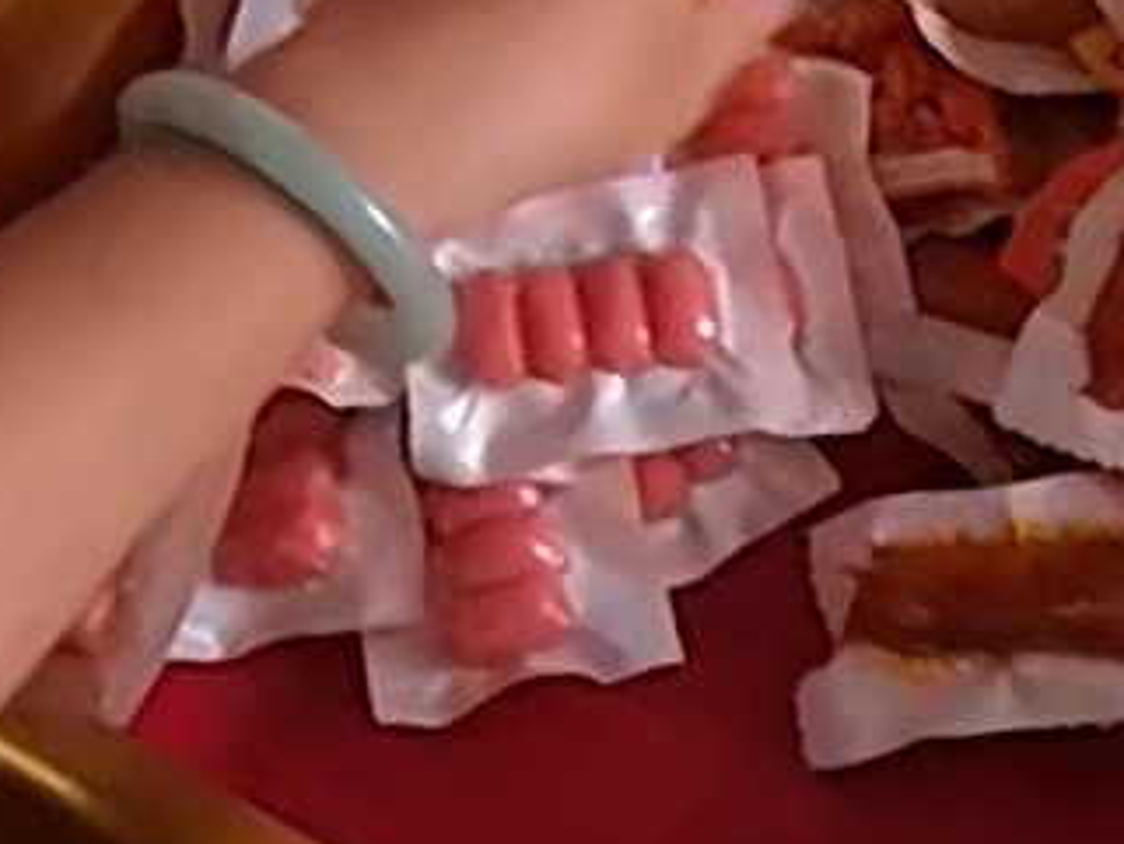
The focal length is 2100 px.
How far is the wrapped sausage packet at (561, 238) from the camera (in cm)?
50.4
